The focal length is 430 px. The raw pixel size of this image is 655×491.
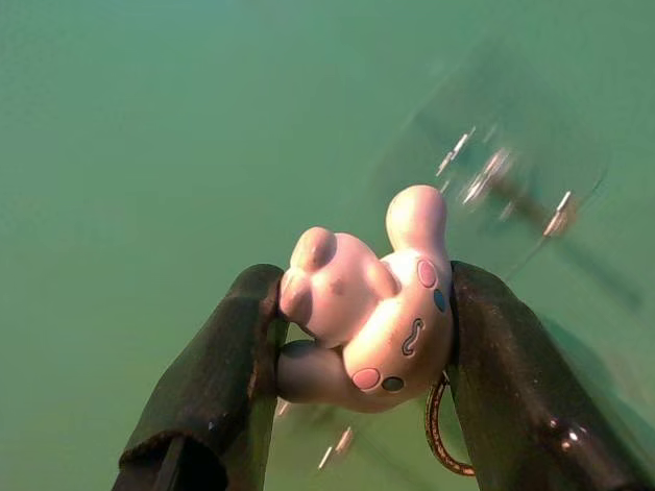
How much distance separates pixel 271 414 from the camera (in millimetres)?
84

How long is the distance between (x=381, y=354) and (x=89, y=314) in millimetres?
102

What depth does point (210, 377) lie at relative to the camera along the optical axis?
0.06 m

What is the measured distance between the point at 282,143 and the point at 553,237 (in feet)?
0.28

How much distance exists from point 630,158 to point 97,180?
6.09 inches

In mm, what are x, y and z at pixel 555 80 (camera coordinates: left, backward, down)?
(-63, -117, -46)

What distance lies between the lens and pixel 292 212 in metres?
0.13

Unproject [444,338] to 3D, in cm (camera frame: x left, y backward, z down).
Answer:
(-2.3, -8.4, 1.8)

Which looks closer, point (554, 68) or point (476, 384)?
point (476, 384)

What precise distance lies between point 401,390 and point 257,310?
3.3cm

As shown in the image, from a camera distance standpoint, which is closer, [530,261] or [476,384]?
[476,384]

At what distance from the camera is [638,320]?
0.451 ft

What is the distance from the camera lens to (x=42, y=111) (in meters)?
0.12

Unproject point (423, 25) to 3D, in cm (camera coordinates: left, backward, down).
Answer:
(-2.6, -11.3, -5.9)

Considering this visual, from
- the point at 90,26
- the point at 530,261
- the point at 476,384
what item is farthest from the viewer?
the point at 530,261

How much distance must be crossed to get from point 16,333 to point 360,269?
12.1 centimetres

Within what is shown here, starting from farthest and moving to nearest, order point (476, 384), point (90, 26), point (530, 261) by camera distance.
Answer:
point (530, 261) > point (90, 26) > point (476, 384)

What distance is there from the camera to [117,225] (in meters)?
0.13

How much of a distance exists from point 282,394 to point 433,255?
4.2cm

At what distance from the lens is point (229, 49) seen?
0.371 feet

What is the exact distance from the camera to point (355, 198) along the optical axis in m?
0.13

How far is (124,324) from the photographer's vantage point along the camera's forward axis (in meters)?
0.14
